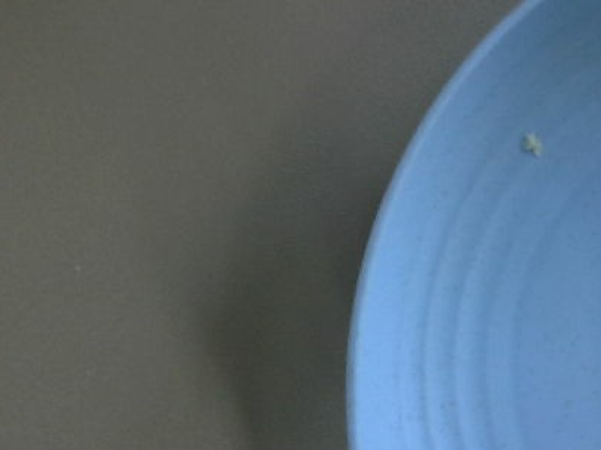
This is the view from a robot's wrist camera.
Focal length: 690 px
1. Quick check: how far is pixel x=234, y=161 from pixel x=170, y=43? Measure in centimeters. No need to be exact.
approximately 3 centimeters
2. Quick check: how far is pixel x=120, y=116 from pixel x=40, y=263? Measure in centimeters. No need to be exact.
approximately 4 centimeters
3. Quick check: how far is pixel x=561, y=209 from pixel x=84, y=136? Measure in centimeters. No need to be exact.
approximately 12 centimeters
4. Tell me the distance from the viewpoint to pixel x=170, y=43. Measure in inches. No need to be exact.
approximately 7 inches
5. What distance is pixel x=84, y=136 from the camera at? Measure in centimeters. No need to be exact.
approximately 18 centimeters
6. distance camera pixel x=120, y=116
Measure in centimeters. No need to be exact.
approximately 18 centimeters
